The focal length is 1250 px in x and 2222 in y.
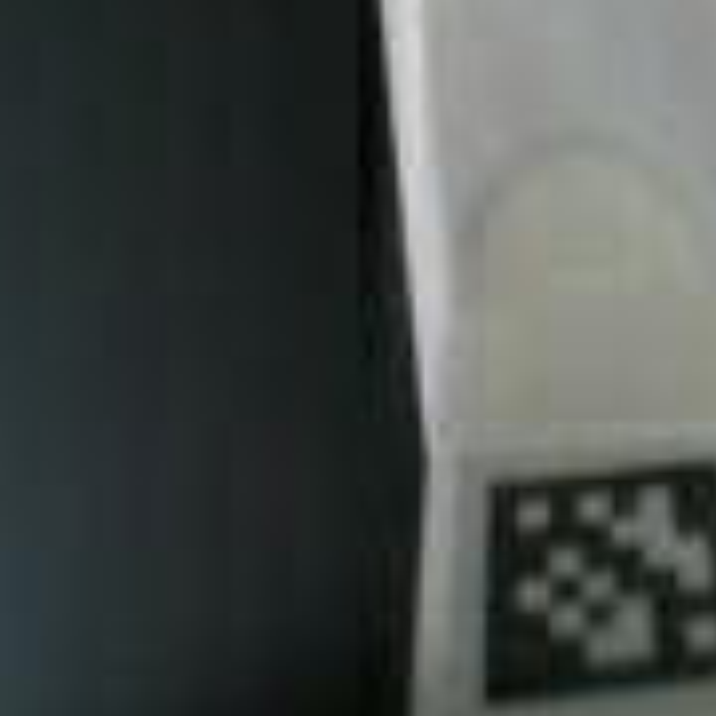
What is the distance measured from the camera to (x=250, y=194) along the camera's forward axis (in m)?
0.154

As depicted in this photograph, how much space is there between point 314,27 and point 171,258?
0.024 metres

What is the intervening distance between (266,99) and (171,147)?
0.012 metres

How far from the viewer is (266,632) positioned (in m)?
0.165

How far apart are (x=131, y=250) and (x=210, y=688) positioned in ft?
0.111

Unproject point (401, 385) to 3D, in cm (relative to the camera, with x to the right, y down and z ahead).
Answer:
(0.5, 0.2, 15.7)

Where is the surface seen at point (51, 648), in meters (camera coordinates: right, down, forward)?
(-0.038, 0.020, 0.168)

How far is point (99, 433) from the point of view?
16.2cm

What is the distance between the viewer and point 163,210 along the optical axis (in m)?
0.155

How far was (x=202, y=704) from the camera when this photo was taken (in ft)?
0.551

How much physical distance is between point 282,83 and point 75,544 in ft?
0.141

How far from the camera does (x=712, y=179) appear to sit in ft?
0.478

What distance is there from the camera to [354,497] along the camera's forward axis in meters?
0.160

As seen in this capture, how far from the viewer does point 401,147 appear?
128 mm

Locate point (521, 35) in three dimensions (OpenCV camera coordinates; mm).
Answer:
(19, -21, 144)

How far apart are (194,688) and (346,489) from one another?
25 mm

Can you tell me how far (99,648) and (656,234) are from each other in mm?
77

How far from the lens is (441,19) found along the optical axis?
0.476ft
